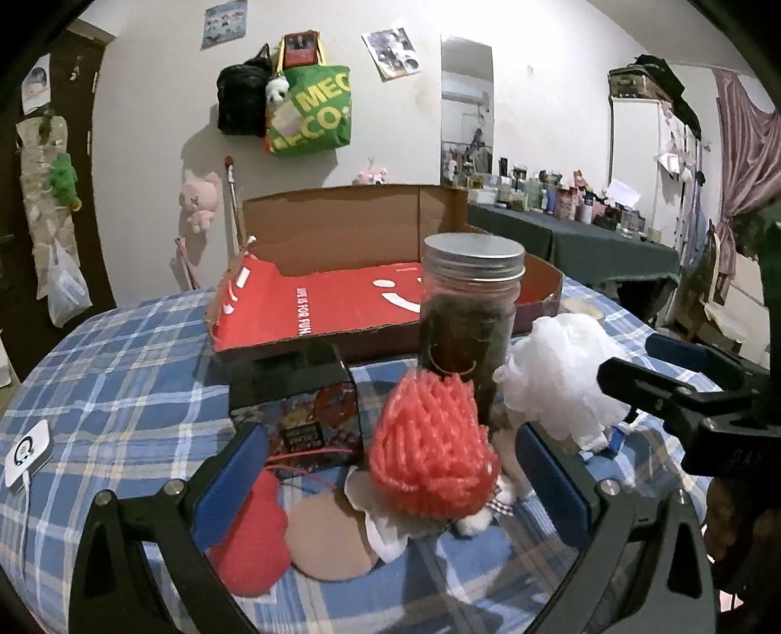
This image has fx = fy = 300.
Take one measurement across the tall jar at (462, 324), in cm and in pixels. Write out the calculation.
Actual size ≈ 5.3 cm
Edges: (420, 316), (510, 334)
Size in the image = √((510 - 420)² + (334 - 316)²) = 92 px
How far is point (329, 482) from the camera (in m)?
0.17
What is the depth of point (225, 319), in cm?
26.3
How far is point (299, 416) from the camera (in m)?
0.15
